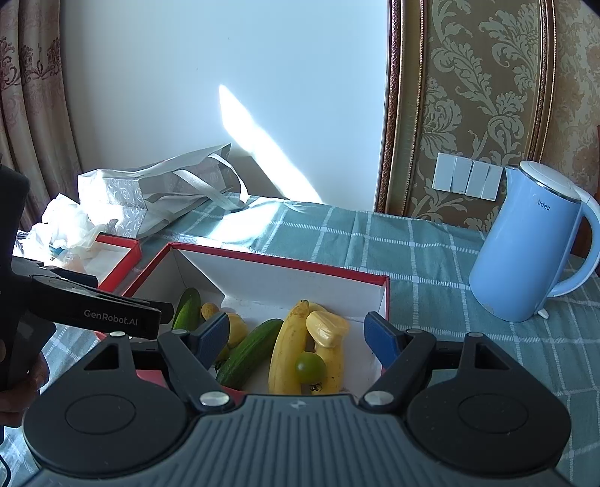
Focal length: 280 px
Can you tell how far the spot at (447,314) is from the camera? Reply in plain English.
37.7 centimetres.
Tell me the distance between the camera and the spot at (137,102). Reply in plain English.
74.7 centimetres or so.
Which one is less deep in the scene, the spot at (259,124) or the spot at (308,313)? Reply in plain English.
It looks like the spot at (308,313) is nearer.
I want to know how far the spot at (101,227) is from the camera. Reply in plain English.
Depth: 51.7 centimetres.
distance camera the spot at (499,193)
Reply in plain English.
About 54.8 centimetres.
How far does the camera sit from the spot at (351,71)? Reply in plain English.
It's 56.1 centimetres away.
